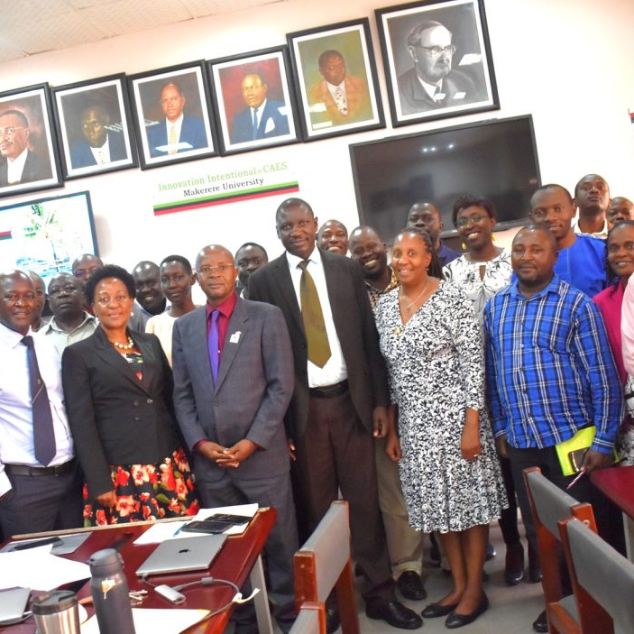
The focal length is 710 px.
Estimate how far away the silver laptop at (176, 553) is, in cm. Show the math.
Opposite edges: (136, 574), (227, 536)
True size ≈ 25.7 cm
Size in pixels = sqrt((227 - 136)^2 + (574 - 536)^2) = 99 px
Distance = focal length * true size / size in pixels = 710 * 25.7 / 99 = 184.3 cm
